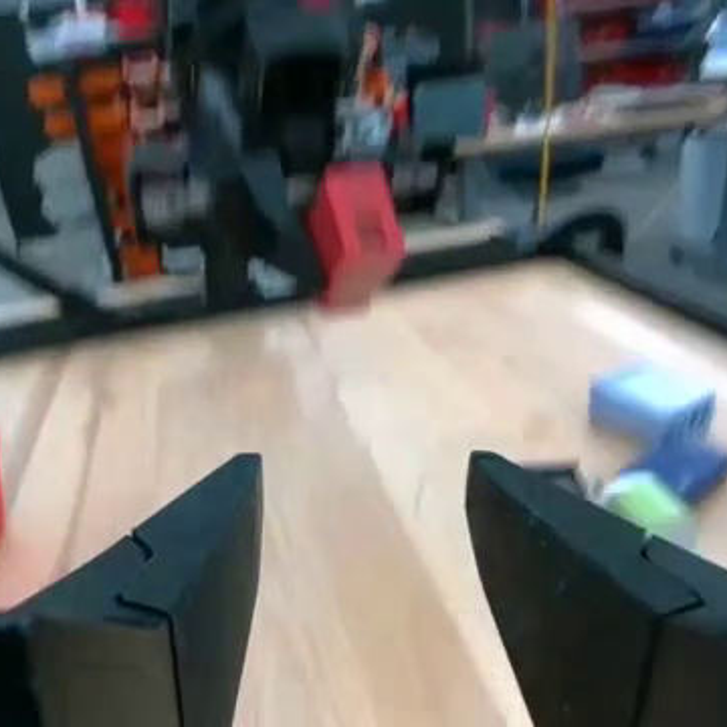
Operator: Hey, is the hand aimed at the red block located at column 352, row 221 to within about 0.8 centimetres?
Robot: no
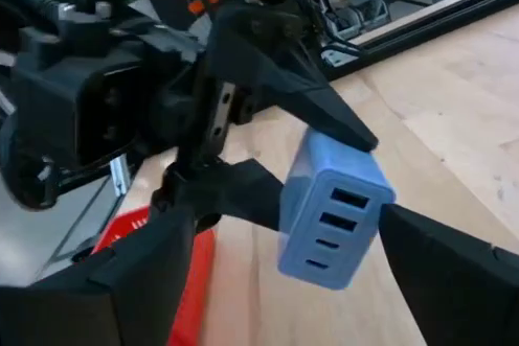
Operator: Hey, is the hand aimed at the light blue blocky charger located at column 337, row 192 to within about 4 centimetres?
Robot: yes
